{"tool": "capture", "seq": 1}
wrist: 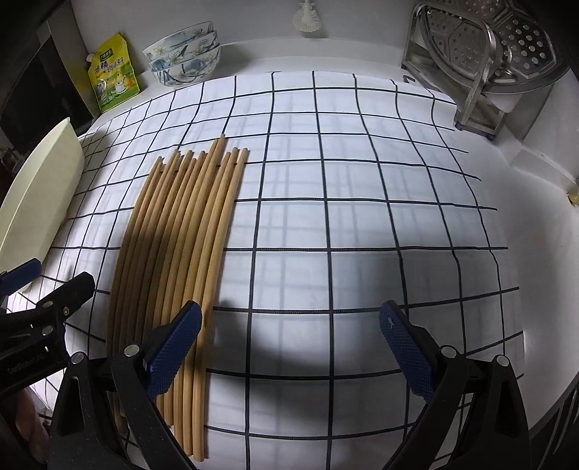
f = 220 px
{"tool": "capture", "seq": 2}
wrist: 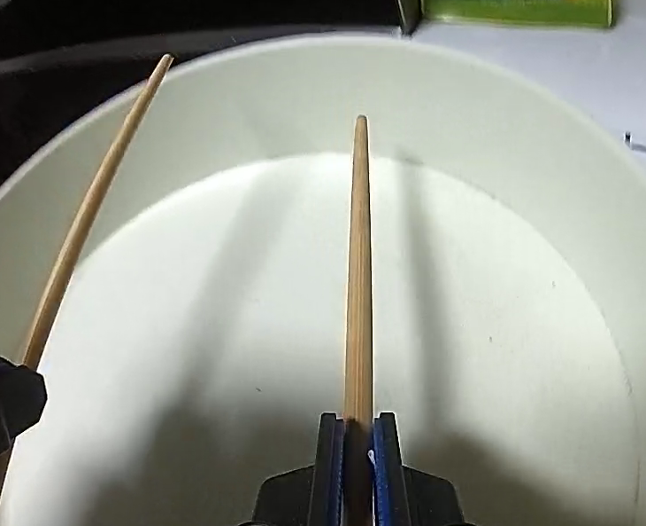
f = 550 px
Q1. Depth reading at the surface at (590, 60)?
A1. approx. 0.280 m

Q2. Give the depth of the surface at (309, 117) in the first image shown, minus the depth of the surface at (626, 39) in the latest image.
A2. -0.086 m

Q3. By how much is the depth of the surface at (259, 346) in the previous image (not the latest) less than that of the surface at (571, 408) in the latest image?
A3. 0.036 m

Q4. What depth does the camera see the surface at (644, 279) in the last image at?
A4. approx. 0.134 m

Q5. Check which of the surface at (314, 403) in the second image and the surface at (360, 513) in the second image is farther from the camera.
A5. the surface at (314, 403) in the second image

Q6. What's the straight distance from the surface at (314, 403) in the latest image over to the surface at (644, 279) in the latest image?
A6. approx. 0.112 m

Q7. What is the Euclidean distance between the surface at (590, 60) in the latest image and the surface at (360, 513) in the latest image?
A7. approx. 0.289 m

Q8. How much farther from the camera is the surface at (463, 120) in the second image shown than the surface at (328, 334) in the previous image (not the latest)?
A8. 0.075 m

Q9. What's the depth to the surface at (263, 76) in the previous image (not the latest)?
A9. approx. 0.203 m

